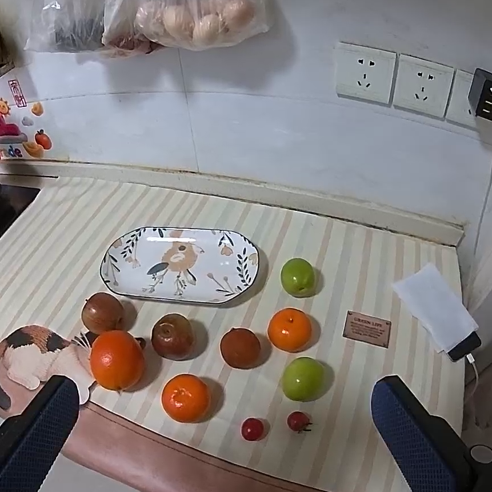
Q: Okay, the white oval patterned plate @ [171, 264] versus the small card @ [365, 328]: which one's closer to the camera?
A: The small card
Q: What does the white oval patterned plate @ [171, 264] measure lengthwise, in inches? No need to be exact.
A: 11 in
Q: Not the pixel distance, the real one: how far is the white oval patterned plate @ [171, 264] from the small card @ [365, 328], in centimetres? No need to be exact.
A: 34 cm
